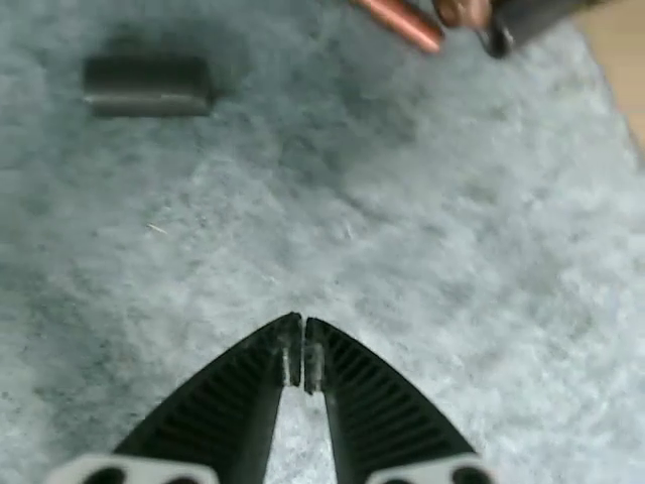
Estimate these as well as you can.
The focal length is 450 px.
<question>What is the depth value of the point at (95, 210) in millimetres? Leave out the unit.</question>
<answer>152</answer>
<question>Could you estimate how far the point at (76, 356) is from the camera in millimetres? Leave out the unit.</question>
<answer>162</answer>
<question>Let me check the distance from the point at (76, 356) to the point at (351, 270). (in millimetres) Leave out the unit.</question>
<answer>103</answer>
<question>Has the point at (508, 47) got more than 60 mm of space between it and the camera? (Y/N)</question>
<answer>Y</answer>
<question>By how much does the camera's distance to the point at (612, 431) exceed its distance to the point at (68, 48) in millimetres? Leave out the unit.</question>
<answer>59</answer>
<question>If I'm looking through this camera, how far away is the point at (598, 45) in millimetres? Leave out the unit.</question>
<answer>160</answer>
